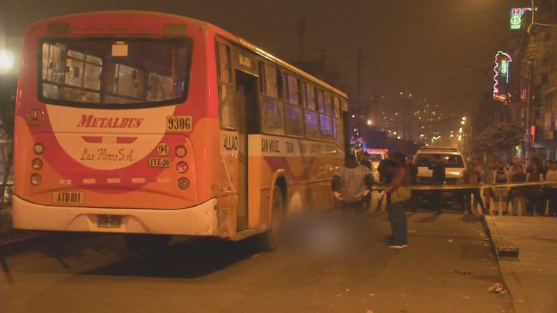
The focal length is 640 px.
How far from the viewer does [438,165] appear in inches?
761

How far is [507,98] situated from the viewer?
134 feet

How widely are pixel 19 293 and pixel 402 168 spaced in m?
6.88

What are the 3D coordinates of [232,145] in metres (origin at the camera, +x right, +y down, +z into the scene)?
(-0.64, -0.15, 8.85)

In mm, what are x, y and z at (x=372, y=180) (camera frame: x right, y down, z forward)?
(1835, 467, 12492)

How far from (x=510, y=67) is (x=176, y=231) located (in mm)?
43750

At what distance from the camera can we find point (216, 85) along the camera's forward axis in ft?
26.8

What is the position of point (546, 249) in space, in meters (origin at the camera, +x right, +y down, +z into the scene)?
(4.72, 1.63, 11.30)

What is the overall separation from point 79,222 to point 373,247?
572cm

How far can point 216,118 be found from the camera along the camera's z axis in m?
8.13

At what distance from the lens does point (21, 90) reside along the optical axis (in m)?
8.38

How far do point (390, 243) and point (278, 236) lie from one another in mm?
2404

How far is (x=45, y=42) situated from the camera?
8.41 m

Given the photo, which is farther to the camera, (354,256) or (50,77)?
(354,256)

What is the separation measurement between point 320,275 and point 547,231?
6.88m

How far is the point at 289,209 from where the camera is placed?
11883 millimetres

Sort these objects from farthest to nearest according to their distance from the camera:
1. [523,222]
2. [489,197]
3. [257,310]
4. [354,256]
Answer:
[489,197] > [523,222] > [354,256] > [257,310]

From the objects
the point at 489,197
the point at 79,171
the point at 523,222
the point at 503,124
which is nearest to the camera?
the point at 79,171

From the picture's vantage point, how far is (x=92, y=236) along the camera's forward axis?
41.2 feet

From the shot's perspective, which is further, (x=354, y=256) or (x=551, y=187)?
(x=551, y=187)

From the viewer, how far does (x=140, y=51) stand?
8266 mm

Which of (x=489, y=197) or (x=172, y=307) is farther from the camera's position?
(x=489, y=197)

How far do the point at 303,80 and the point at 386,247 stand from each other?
371cm
